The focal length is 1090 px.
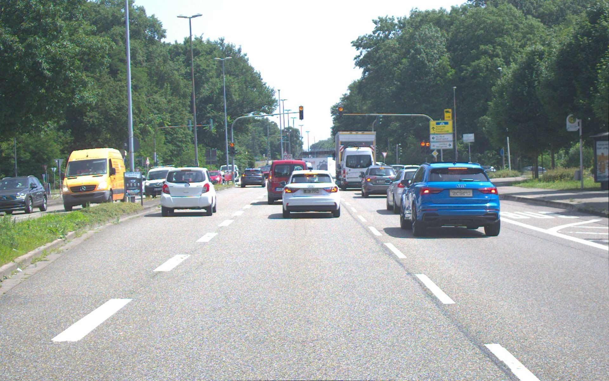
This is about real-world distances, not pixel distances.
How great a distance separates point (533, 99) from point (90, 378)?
2260 inches

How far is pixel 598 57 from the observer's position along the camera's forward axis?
47.5 m

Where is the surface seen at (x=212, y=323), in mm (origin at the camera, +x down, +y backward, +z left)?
(1322, -10604, 880)

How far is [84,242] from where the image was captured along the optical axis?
21813 millimetres

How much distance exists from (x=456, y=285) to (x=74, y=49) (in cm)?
5032

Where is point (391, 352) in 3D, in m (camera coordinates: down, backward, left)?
(1.34, -8.81, -0.72)

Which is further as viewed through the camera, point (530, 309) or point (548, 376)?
point (530, 309)

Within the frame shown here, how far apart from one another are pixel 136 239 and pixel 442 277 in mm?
9650

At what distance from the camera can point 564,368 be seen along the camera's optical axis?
806cm

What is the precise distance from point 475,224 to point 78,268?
32.1 ft

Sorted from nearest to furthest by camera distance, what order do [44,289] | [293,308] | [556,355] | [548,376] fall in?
[548,376]
[556,355]
[293,308]
[44,289]

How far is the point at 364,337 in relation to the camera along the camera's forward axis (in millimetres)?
9649

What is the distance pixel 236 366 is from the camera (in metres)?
8.22

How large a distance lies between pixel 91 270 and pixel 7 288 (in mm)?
2391

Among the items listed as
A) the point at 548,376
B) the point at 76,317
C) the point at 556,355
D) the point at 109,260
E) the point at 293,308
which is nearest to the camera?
the point at 548,376

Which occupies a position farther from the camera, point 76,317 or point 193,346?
point 76,317

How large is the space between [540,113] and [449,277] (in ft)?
164

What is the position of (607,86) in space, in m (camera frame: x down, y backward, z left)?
(-4.33, -47.22, -13.27)

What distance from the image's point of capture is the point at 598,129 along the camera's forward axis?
159 feet

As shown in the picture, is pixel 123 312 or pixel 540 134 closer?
pixel 123 312

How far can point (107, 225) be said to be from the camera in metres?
27.8

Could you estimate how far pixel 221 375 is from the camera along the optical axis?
7916 millimetres

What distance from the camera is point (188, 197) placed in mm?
33486
